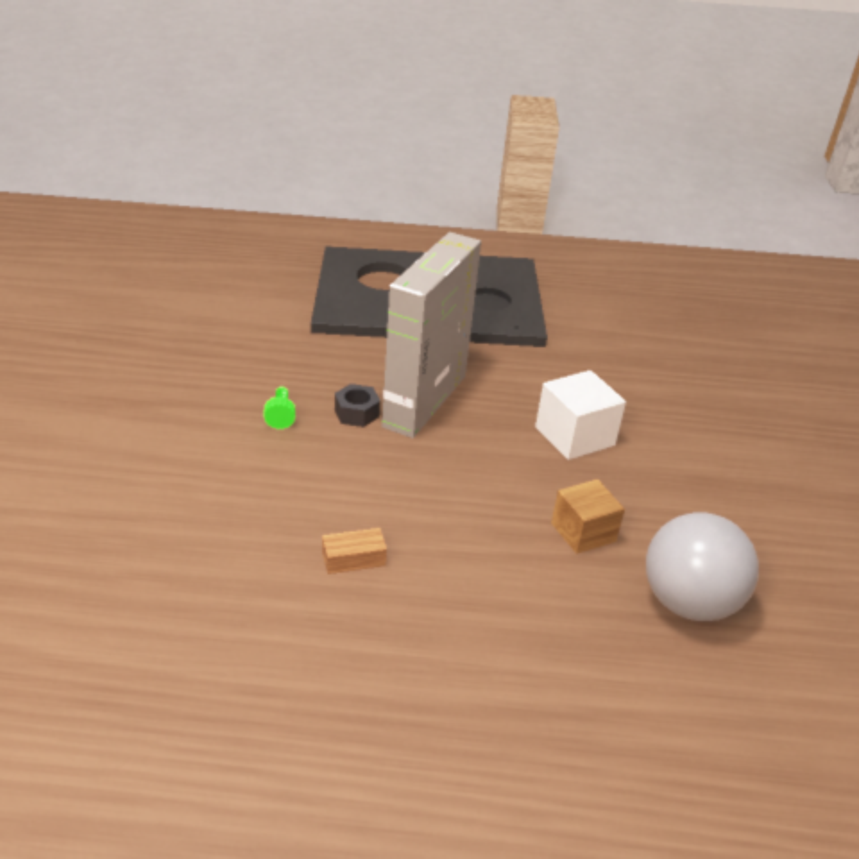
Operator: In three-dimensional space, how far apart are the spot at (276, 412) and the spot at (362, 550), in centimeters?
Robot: 15.8
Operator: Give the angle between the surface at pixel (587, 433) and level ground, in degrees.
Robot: 90
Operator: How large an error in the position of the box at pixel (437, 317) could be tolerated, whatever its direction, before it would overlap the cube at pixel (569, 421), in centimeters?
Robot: 7.6
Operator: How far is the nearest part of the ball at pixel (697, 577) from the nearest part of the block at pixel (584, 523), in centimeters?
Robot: 3.1
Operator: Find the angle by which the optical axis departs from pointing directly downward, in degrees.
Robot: 52
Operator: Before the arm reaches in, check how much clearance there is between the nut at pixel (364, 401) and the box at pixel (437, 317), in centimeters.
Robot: 0.8
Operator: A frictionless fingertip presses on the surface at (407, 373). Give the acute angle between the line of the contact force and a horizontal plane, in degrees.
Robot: 0
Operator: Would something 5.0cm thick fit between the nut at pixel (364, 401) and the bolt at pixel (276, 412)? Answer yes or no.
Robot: no
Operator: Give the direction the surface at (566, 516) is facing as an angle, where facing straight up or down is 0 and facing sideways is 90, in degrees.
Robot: 89
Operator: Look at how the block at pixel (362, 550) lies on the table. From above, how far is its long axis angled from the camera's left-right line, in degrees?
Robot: 16
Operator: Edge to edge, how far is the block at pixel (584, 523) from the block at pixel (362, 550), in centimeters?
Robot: 12.3
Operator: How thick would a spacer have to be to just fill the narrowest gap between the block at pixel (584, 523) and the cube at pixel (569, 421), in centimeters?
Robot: 5.7
